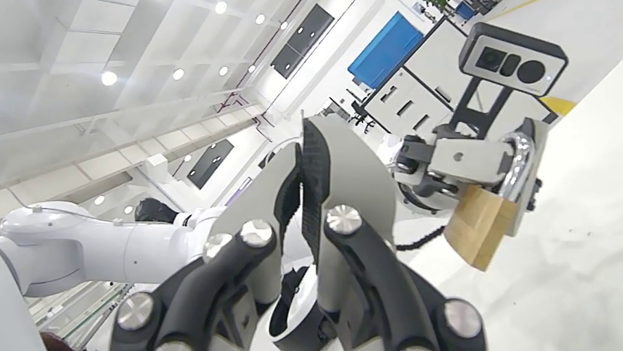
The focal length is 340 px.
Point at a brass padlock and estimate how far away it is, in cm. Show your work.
Position in the image: (482, 225)
Endpoints: (457, 252), (536, 149)
Apparent span = √((536 - 457)² + (252 - 149)²) = 130 px
Physical span ≈ 6.0 cm
Distance from the camera = focal length · physical span / apparent span = 340 · 6.0 / 130 = 15.7 cm
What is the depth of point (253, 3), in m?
5.67
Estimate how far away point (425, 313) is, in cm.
6.8
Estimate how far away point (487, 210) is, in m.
0.15
